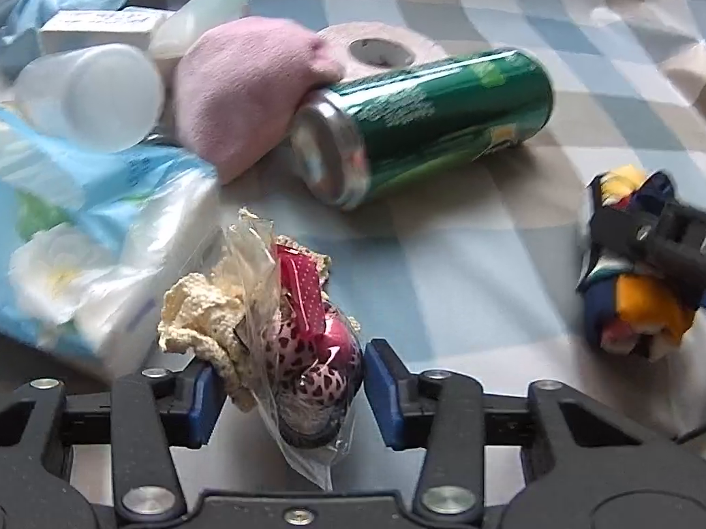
Would a 0.08 m slot accommodate the can at pixel (366, 137) widthwise? Return a boolean.
Answer:
true
How far is the can at pixel (366, 137) to the pink cloth at pixel (245, 75)? Report lengths in metres. Leave out the unit.
Answer:
0.060
